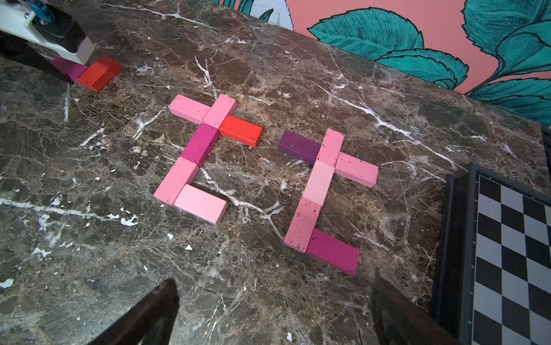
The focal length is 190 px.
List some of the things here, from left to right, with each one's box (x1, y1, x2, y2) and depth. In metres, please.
- light pink block: [154, 157, 199, 206], 0.262 m
- light pink block: [169, 95, 211, 125], 0.306 m
- light pink block: [174, 184, 228, 225], 0.247 m
- purple block: [181, 124, 220, 168], 0.280 m
- light pink block: [203, 94, 237, 129], 0.310 m
- red block: [219, 116, 263, 148], 0.294 m
- purple block: [278, 131, 321, 165], 0.291 m
- light pink block: [284, 198, 321, 253], 0.240 m
- light pink block: [302, 161, 335, 206], 0.265 m
- light pink block: [306, 229, 360, 275], 0.234 m
- light pink block: [316, 129, 344, 167], 0.289 m
- light pink block: [335, 152, 379, 187], 0.282 m

